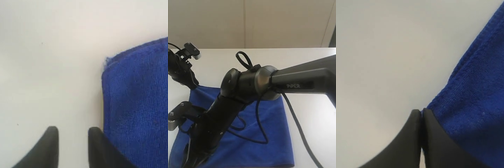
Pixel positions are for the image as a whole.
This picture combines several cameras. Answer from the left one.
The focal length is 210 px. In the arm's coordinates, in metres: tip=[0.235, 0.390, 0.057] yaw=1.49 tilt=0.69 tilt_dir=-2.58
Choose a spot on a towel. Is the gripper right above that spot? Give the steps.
Towel: at (156, 105)
Going straight down, the gripper lands at: (98, 141)
Offset right in the image: about 0.043 m
Offset up in the image: about 0.027 m
Image right, in the arm's axes = (cos(yaw), sin(yaw)) = (cos(1.49), sin(1.49)) = (0.081, 0.997)
Image up, in the arm's axes = (-sin(yaw), cos(yaw)) = (-0.997, 0.081)
Move = offset right * image right + offset up * image up = 0.043 * (0.081, 0.997) + 0.027 * (-0.997, 0.081) = (-0.023, 0.045) m
New position = tip + move = (0.235, 0.390) + (-0.023, 0.045) = (0.212, 0.435) m
Length of the move = sqrt((-0.023)^2 + 0.045^2) = 0.051 m
Lined up (within 0.02 m)? 0.051 >= 0.02, so no
